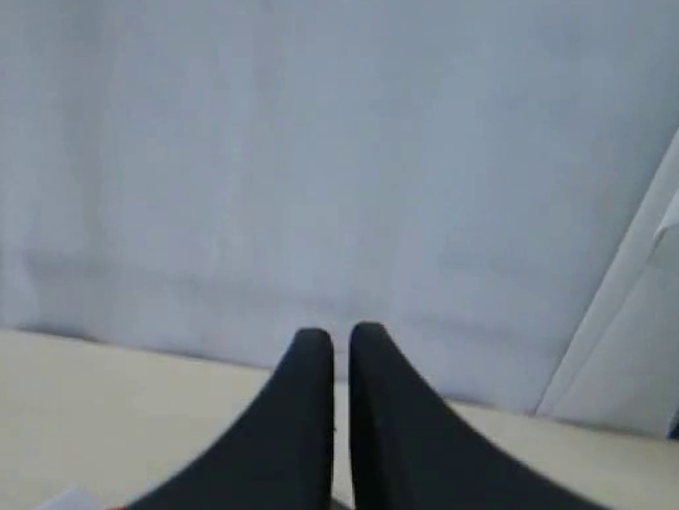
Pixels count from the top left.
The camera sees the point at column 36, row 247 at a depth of 0.831 m.
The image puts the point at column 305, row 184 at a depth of 0.779 m.
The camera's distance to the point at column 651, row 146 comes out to 0.750 m.
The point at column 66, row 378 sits 0.811 m from the camera.
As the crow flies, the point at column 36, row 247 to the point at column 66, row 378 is 0.172 m.
